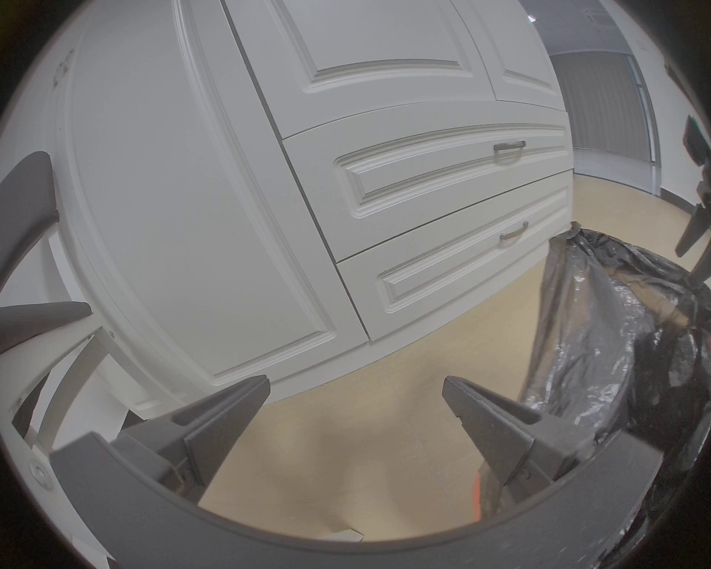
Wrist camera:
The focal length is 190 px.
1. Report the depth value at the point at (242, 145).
18.2 centimeters.
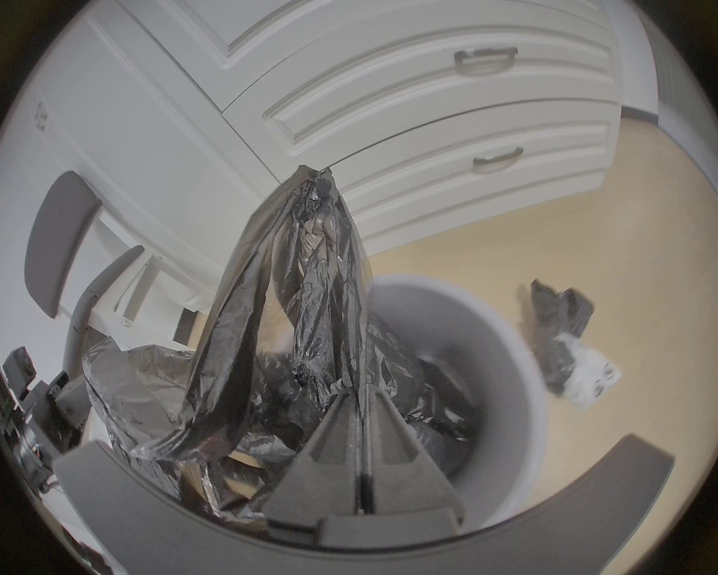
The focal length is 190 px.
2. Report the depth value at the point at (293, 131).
24.4 centimeters.
